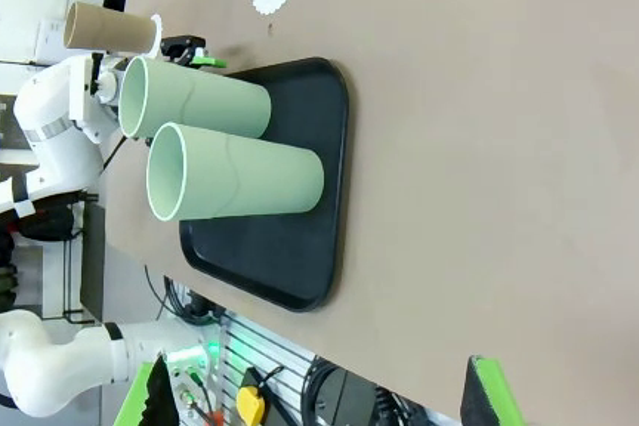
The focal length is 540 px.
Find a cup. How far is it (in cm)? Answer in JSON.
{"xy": [206, 173], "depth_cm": 44.2}
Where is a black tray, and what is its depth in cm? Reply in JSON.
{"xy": [278, 258], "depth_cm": 59.8}
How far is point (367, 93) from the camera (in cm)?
48.9
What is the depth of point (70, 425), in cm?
416.5
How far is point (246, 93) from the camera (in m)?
0.59
